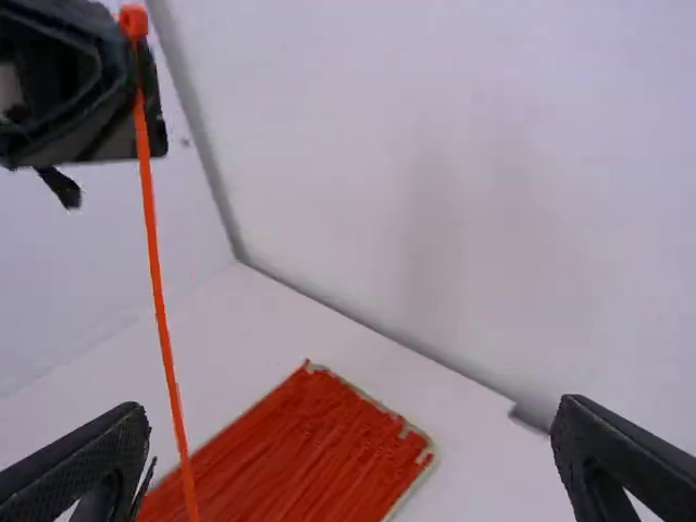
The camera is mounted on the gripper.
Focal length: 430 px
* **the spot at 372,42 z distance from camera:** 0.515m
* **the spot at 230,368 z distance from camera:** 0.730m
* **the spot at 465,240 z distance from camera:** 0.550m
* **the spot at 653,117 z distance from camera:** 0.351m
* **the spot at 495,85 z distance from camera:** 0.436m
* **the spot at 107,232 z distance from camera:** 0.806m
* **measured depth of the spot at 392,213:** 0.626m
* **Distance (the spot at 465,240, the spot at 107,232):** 0.663m
